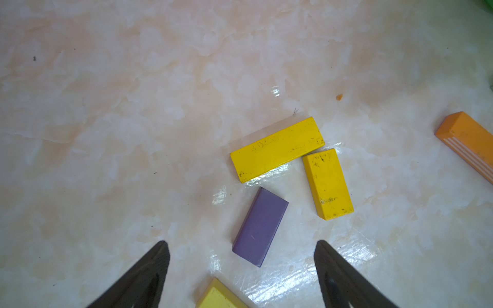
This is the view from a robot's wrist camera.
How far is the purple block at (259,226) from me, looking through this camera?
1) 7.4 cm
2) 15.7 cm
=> 2
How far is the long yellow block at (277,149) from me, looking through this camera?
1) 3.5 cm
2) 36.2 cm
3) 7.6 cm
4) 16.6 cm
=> 4
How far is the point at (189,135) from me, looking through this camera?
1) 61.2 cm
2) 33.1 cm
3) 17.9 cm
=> 3
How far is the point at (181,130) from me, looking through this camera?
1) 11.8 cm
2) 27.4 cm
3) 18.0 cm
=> 3
